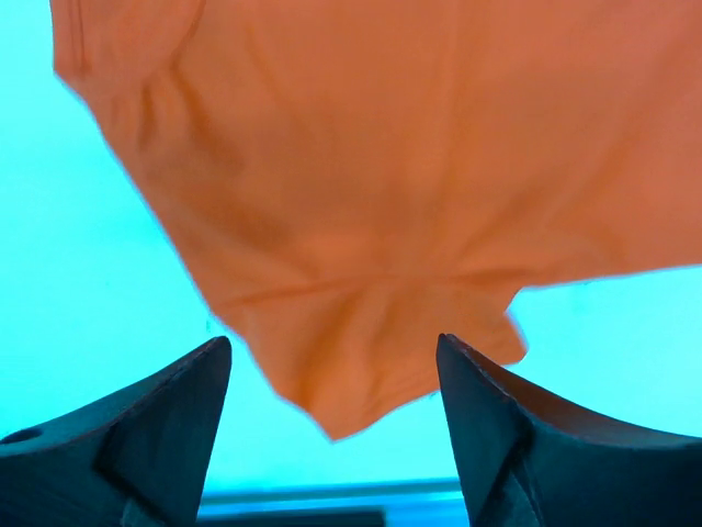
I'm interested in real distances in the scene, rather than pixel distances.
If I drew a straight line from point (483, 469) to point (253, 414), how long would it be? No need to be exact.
23cm.
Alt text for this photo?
A wrinkled orange cloth lies on a cyan surface beyond two dark gripper fingers.
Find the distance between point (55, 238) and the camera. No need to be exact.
25cm.
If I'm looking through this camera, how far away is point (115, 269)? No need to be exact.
26cm.
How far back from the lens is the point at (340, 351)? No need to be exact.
28cm.
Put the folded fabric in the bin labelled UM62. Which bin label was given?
UM62
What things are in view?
An orange cloth on a bright cyan surface, with two dark gripper fingers in front.
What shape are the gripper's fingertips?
Tapered and wedge-like
